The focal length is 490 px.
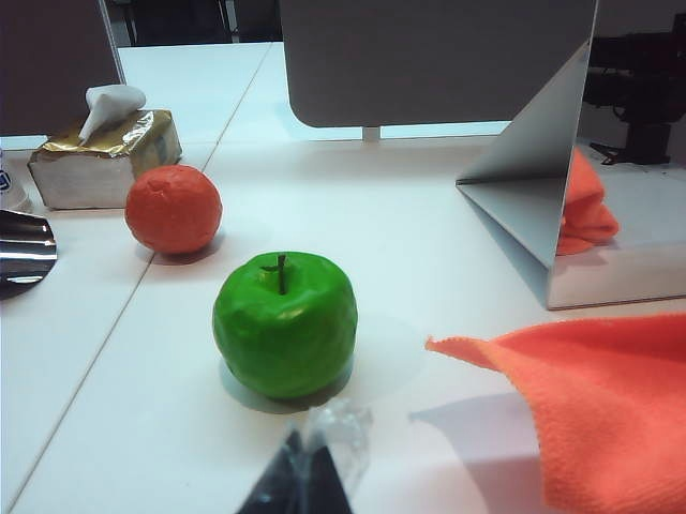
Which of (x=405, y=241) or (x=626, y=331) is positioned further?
(x=405, y=241)

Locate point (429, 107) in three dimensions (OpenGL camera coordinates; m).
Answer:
(0.096, 0.189, -0.608)

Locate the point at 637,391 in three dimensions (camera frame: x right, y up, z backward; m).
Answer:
(0.129, -0.060, -0.221)

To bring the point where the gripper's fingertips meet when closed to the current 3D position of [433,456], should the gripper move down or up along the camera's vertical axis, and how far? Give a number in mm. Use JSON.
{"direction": "down", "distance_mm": 62}

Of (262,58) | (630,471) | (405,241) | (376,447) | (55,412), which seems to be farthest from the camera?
(262,58)

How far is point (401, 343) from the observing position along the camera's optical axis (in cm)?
31.5

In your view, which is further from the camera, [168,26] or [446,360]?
[168,26]

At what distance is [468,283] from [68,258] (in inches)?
12.97

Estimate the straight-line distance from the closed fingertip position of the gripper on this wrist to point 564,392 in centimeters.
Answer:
12.7

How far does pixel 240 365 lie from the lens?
25.1 cm

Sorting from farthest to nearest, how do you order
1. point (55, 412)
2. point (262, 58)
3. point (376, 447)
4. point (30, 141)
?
point (262, 58), point (30, 141), point (55, 412), point (376, 447)

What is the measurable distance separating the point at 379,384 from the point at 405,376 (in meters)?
0.017

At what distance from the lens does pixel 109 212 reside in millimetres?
479

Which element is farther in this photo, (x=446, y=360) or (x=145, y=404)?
(x=446, y=360)

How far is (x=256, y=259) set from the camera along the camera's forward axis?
10.87 inches

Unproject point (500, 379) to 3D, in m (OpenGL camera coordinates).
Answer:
(0.087, -0.072, -0.288)

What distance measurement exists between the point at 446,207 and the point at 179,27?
2715 millimetres

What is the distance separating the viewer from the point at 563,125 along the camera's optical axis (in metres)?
0.370

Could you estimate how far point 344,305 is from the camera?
0.259 metres

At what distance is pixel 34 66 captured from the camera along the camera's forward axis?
1.847 ft

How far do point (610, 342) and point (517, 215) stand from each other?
0.203 m

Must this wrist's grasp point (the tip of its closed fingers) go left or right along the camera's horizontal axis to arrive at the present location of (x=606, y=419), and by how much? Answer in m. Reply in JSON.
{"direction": "right", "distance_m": 0.107}

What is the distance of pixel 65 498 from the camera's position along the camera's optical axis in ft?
0.756

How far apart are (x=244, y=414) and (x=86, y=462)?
0.080 meters

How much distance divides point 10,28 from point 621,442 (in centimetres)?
68.2

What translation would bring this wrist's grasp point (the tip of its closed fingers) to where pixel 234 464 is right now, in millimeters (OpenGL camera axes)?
(-50, -65, -150)

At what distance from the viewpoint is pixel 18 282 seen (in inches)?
14.64
